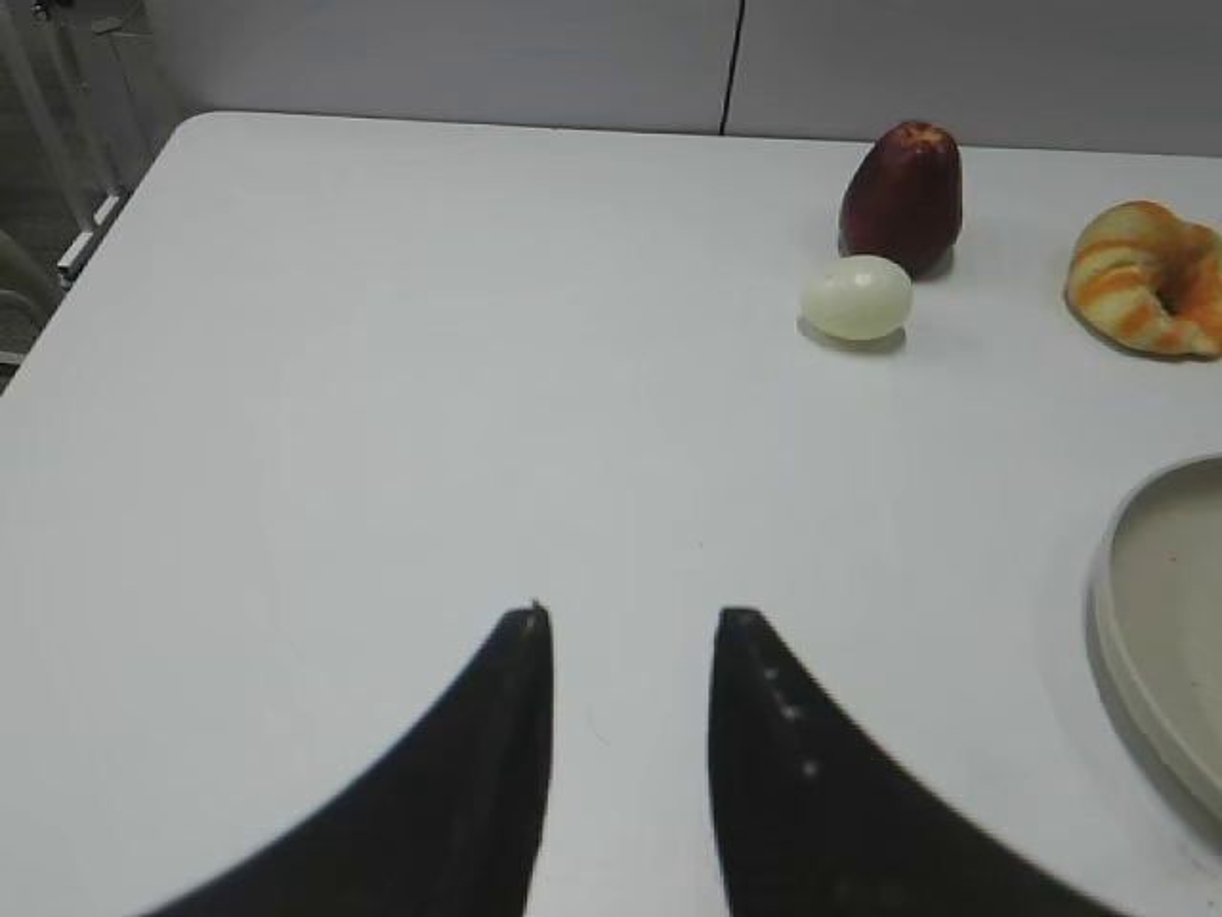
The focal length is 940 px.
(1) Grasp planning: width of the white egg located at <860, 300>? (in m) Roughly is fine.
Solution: roughly 0.05m
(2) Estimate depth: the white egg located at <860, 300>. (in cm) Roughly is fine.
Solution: roughly 47cm
